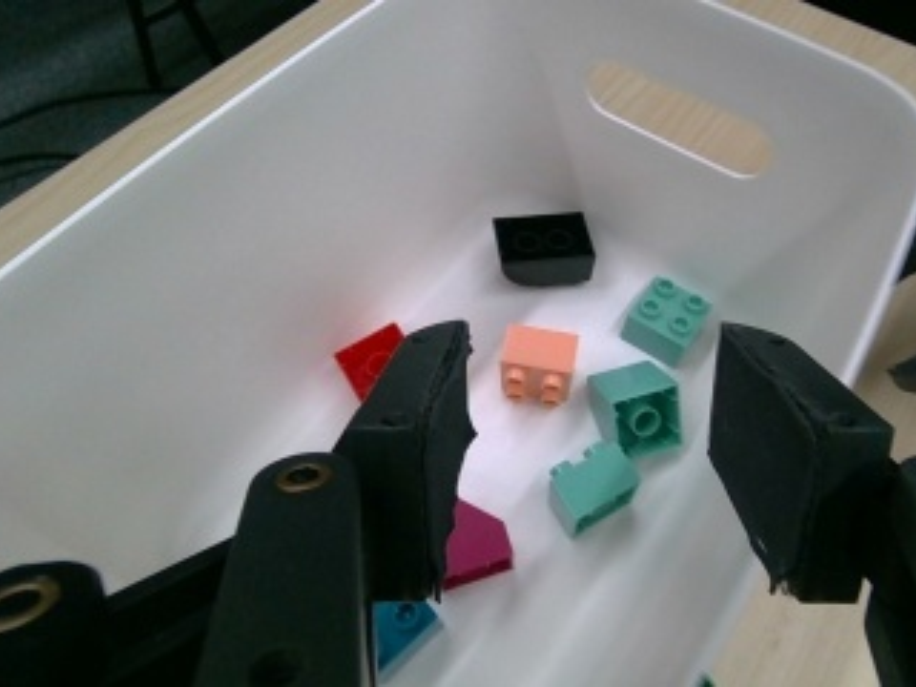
Looking at the black brick at column 545, row 247 and the peach brick at column 539, row 359, the camera sits closer to the peach brick.
Looking through the camera, the red brick at column 367, row 356 is about 0.28 metres away.
The width across the black brick at column 545, row 247 works out to 0.05 metres.
Taking depth into account, the red brick at column 367, row 356 and the black brick at column 545, row 247 are 0.10 metres apart.
